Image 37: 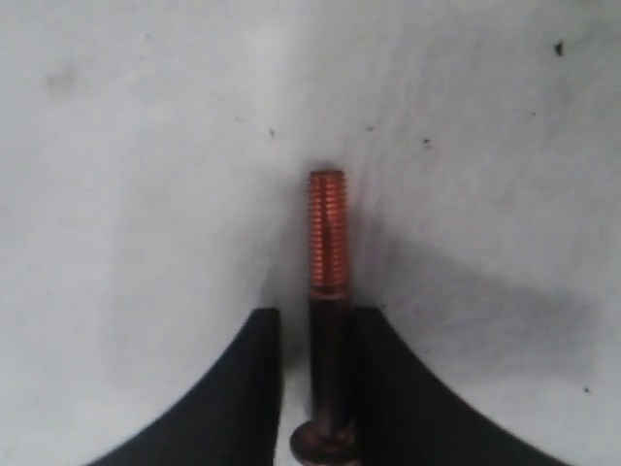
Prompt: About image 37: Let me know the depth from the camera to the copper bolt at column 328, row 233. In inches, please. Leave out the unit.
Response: 4

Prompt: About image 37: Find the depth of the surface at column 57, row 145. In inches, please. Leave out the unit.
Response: 5

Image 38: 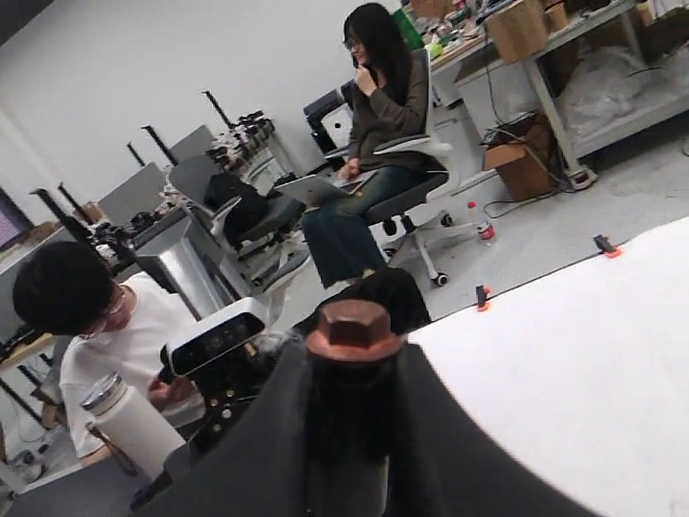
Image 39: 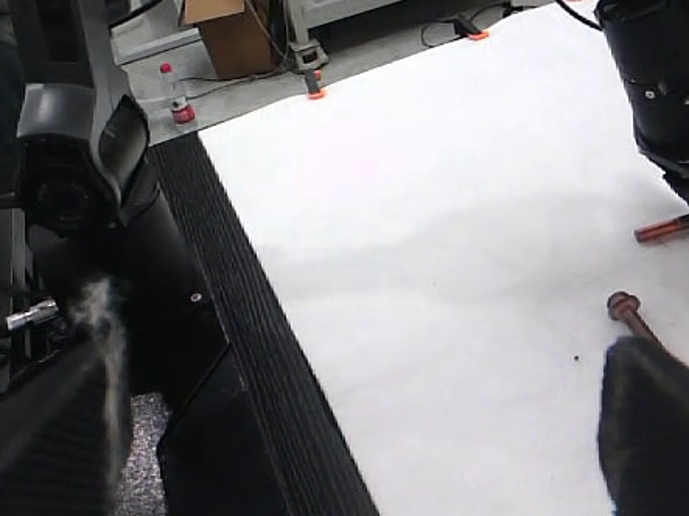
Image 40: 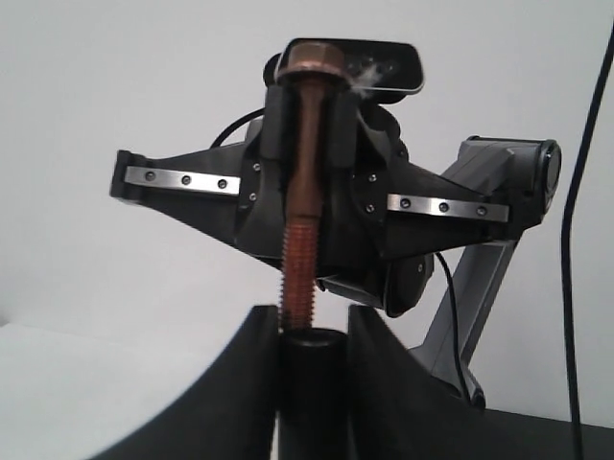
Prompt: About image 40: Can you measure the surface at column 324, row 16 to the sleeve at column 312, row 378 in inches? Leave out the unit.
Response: 29

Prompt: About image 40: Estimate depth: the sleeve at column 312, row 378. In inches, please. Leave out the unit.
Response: 4

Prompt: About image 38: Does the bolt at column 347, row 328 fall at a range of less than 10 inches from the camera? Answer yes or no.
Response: yes

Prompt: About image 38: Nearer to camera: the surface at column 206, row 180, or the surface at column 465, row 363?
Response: surface at column 465, row 363

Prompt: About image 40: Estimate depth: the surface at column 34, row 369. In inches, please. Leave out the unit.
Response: 29

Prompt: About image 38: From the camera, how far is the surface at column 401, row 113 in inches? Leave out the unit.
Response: 94

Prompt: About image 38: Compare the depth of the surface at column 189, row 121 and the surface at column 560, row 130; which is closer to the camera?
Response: surface at column 560, row 130

